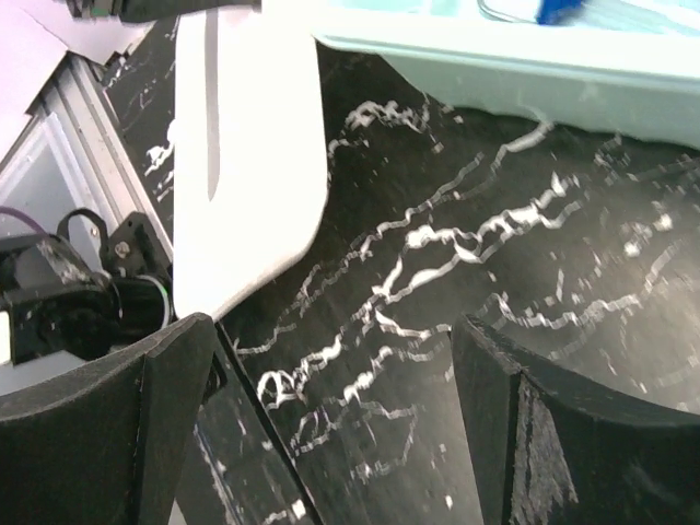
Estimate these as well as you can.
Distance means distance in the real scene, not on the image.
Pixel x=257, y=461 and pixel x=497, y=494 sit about 12.5 inches from each other.
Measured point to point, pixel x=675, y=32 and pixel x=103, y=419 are 13.2 inches apart.
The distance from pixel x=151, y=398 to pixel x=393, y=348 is 9.7 inches.
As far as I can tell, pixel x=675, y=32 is 10.6 inches from the camera.
